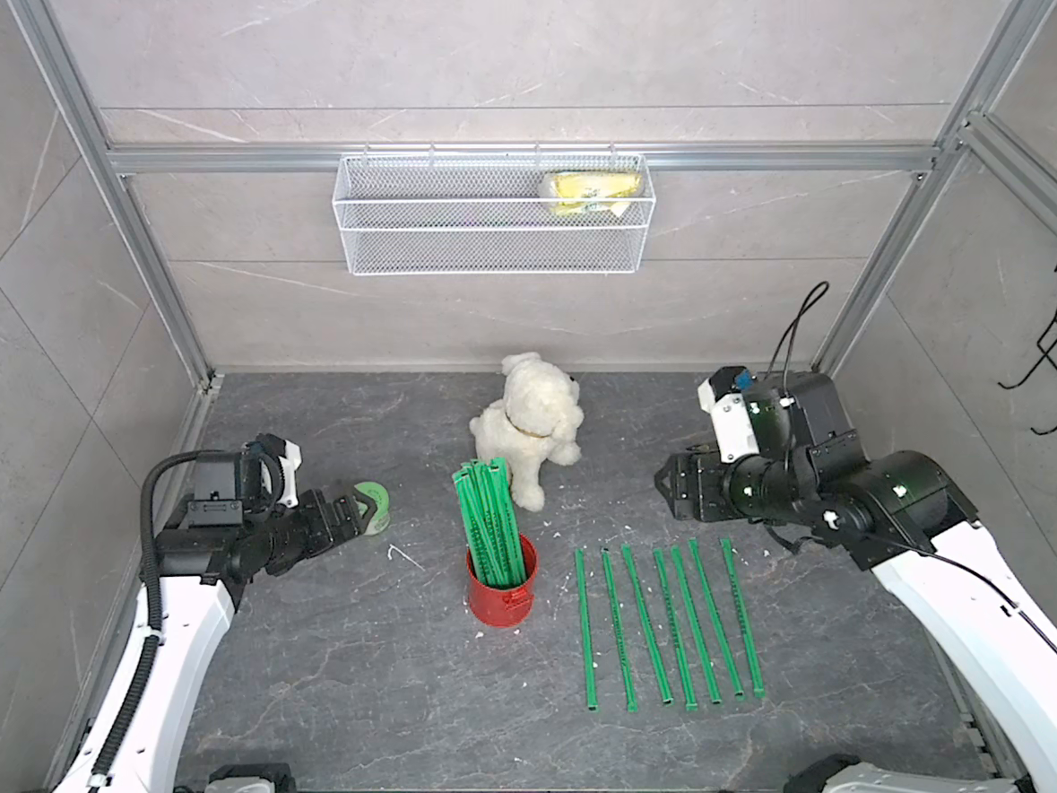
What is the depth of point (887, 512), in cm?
44.7
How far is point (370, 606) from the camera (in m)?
0.936
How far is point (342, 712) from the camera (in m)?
0.842
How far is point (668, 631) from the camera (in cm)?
91.0
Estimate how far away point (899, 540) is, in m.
0.439
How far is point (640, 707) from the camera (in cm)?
84.4
